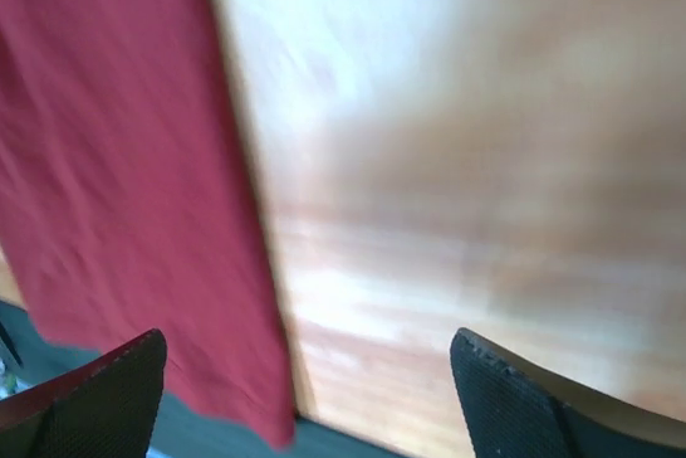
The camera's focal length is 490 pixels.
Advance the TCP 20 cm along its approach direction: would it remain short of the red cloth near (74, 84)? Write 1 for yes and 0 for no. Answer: 0
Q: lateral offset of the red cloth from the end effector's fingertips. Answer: Roughly 9.2 cm to the left.
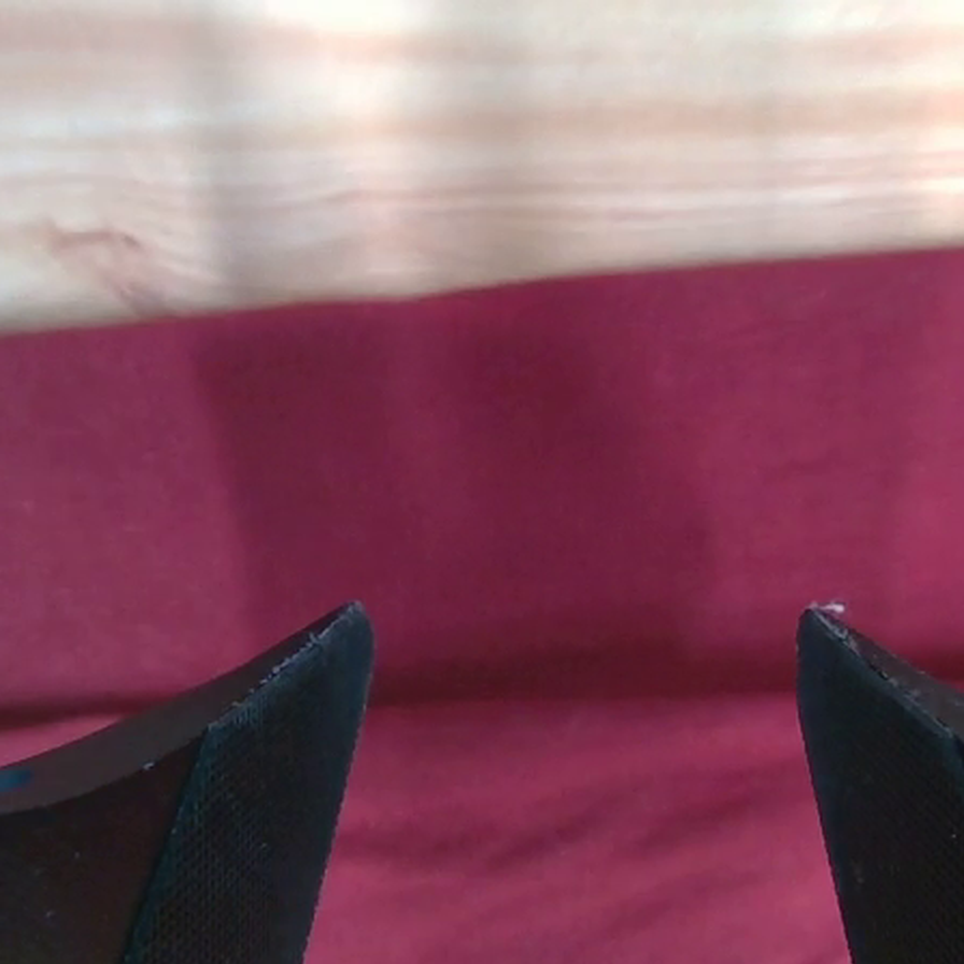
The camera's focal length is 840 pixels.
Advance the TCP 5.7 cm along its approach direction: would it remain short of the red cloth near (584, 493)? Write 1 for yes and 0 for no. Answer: 0
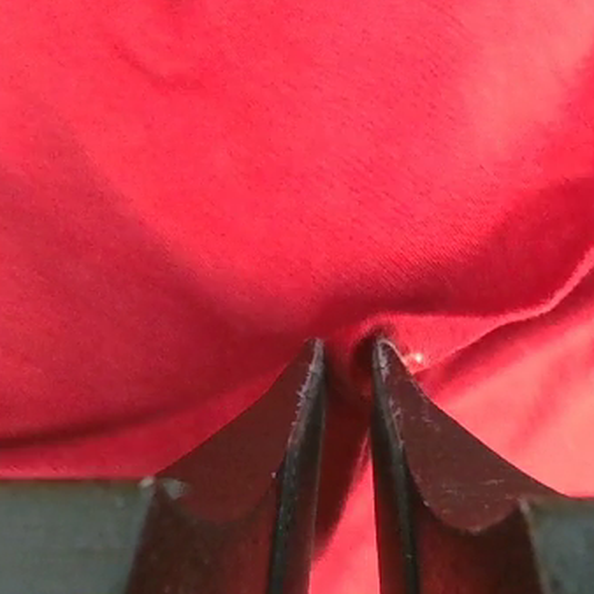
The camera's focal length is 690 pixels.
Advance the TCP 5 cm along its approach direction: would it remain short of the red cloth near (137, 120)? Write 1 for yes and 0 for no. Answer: 0
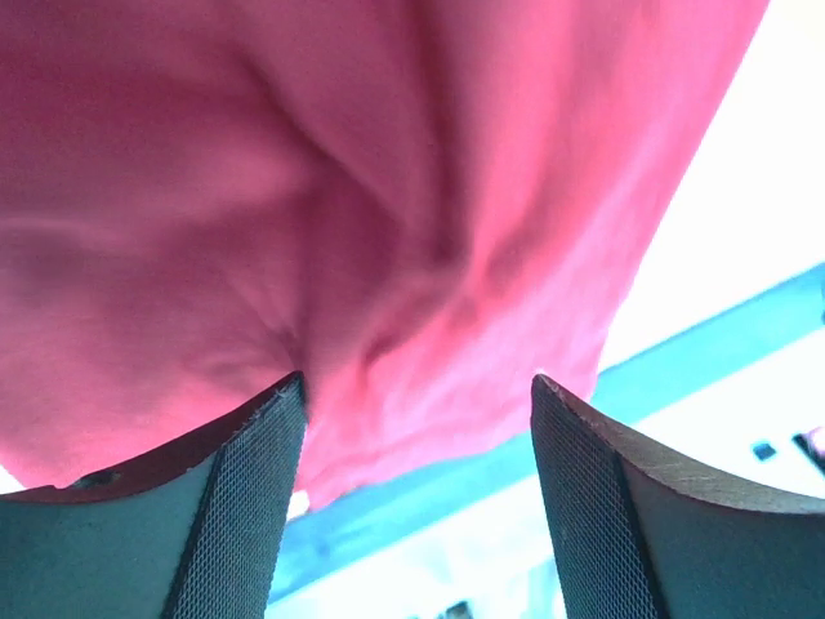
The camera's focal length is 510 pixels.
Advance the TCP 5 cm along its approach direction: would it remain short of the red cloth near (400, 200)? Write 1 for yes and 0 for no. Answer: 0
